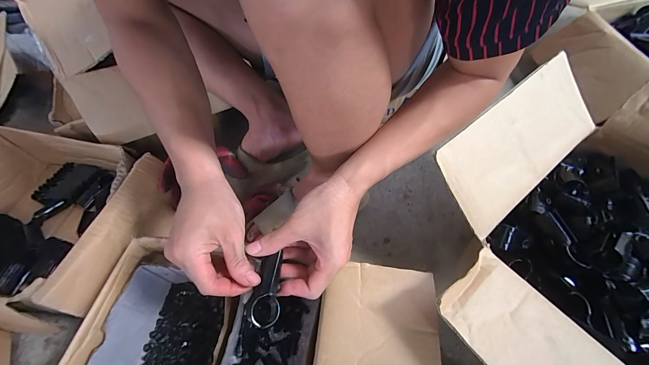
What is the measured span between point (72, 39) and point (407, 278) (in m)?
0.720

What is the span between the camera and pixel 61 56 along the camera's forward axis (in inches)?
20.38

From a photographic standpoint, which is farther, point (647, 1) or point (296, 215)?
point (647, 1)

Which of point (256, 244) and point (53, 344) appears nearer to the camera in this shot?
point (256, 244)

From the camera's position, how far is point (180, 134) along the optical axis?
0.310 m

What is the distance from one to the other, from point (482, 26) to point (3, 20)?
1159 mm

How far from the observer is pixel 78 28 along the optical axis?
533 millimetres

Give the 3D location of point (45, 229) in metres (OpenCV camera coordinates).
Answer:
(-0.559, 0.094, 0.564)

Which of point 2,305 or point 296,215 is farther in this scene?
point 2,305

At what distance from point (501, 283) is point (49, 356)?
682 mm

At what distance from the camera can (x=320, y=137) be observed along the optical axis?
29.3cm

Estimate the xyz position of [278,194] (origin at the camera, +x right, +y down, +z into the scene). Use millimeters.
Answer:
(-89, 23, 548)

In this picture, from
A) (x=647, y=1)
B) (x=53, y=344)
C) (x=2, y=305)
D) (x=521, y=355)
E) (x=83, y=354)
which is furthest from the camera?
(x=647, y=1)

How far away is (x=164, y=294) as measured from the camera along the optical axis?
18.42 inches

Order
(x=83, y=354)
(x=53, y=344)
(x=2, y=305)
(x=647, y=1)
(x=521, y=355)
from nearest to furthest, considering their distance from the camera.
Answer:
(x=521, y=355)
(x=83, y=354)
(x=2, y=305)
(x=53, y=344)
(x=647, y=1)

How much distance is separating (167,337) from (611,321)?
0.589 meters

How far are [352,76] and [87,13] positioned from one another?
2.022 ft

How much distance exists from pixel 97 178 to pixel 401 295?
0.653m

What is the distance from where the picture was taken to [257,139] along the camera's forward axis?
0.525 meters

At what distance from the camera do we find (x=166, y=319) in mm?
452

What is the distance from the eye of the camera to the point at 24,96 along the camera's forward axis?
803mm

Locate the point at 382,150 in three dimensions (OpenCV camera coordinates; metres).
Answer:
(0.064, -0.035, 0.311)

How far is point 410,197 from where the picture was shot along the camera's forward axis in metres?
0.569
